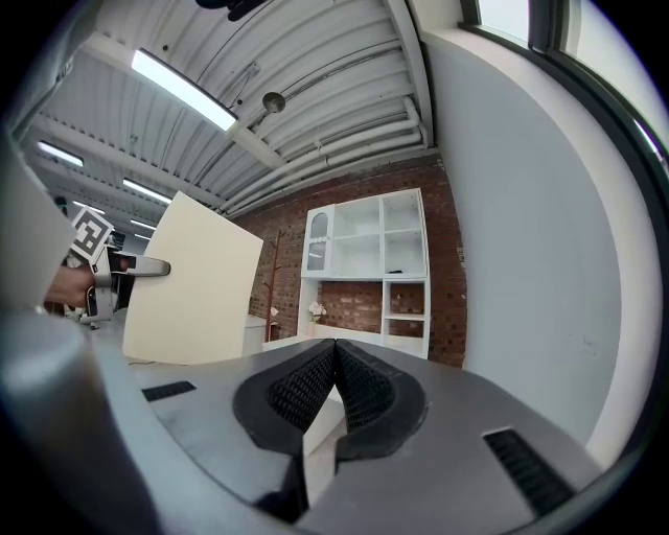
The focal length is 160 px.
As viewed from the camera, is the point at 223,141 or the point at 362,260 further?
the point at 223,141

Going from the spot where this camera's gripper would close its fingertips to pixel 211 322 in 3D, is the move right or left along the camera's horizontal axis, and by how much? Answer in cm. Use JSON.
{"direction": "left", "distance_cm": 23.9}

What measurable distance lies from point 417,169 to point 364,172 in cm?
58.9

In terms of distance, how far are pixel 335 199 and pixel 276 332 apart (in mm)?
1771

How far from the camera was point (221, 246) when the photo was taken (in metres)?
0.291

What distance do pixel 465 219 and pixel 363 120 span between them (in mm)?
1450

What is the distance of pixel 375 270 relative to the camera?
4.313 feet

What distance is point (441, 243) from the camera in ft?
3.792

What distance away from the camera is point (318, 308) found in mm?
1284

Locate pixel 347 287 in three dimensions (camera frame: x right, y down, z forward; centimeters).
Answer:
(11.8, 23.8, 148.6)

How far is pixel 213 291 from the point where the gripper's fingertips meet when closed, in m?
0.289

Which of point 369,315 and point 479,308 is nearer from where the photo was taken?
point 479,308

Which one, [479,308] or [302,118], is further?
[302,118]

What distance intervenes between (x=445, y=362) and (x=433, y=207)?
128.9 cm

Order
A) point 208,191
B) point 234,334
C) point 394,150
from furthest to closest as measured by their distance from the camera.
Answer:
point 208,191
point 394,150
point 234,334

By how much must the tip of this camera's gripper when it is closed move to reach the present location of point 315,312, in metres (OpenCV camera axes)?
(-0.156, 0.358, 1.152)

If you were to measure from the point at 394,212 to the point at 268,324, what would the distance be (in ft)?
4.993

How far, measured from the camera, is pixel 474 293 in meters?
0.857

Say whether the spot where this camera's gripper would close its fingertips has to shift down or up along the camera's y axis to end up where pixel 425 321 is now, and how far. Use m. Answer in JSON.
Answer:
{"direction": "down", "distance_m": 0.301}

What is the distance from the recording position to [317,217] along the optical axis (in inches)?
56.00

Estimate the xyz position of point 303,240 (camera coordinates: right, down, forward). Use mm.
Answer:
(-380, -266, 1888)

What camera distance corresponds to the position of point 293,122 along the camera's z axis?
4.799 ft

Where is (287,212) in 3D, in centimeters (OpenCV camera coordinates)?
(-67.1, -71.6, 215.7)

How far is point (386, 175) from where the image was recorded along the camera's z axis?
59.93 inches

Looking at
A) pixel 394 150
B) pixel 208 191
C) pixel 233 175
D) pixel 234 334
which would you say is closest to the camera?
pixel 234 334

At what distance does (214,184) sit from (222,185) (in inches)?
6.35

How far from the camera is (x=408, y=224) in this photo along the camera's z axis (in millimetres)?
1246
